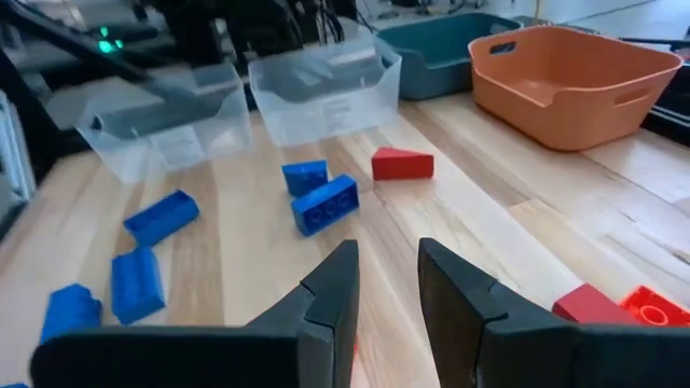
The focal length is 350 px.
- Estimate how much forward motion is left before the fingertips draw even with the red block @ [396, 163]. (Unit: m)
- 0.266m.
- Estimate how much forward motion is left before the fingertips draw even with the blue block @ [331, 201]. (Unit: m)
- 0.214m.
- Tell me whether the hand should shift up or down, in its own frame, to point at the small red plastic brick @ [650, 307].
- Down.
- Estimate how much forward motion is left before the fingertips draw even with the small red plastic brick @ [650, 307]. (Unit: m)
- 0.082m.
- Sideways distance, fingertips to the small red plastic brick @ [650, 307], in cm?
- Right by 17.3cm.
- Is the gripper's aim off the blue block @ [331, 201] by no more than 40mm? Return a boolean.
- False
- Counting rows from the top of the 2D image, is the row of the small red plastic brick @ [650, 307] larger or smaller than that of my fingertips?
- Larger.
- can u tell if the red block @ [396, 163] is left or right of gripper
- Right.
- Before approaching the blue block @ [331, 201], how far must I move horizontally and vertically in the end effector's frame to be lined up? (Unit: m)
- Left by 0.031m, down by 0.064m.
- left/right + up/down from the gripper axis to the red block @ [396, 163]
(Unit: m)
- Right by 0.035m, down by 0.042m.
